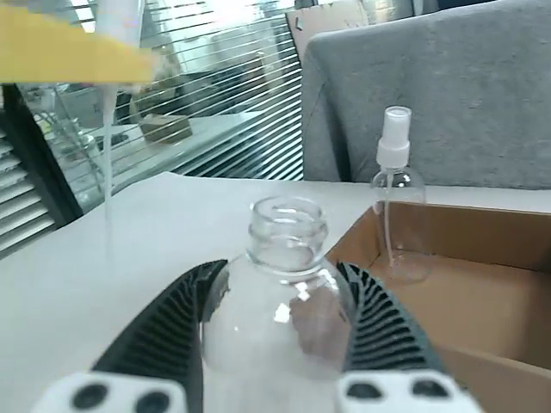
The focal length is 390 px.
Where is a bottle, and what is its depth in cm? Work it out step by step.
Position in the image: (280, 305)
Edge pixels: (205, 305), (354, 305)
Apparent size = 354 - 205 = 149 px
True size: about 4.2 cm
Depth = focal length * true size / apparent size = 390 * 4.2 / 149 = 11.0 cm
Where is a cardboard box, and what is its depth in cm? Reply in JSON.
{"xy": [480, 305], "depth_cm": 28.3}
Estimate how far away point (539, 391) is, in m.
0.18
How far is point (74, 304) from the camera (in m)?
0.42
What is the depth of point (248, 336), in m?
0.10
